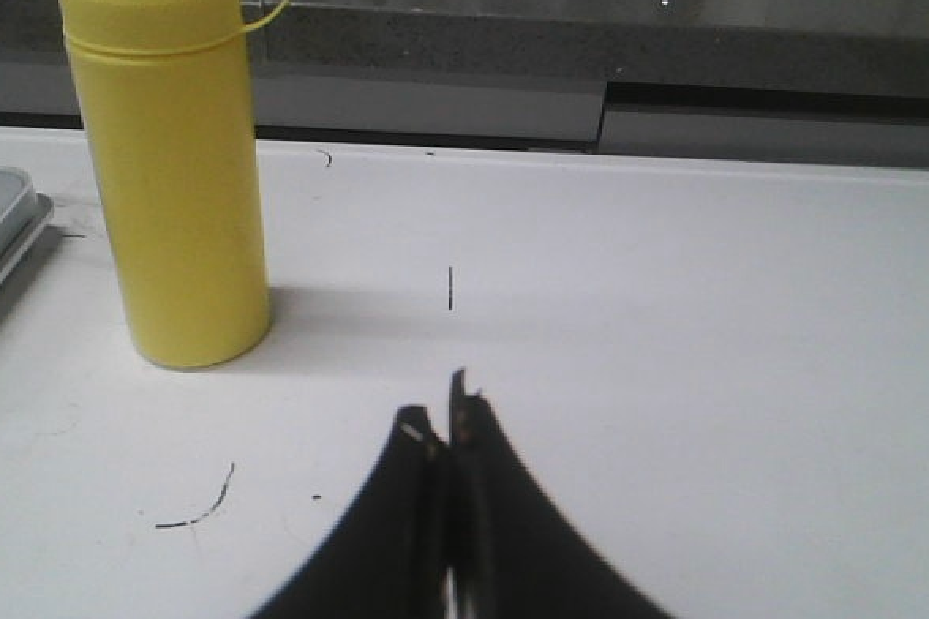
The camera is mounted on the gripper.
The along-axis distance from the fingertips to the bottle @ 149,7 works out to 0.169 m.
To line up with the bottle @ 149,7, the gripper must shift left.
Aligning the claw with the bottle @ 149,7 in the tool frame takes 0.096 m left and 0.055 m up.
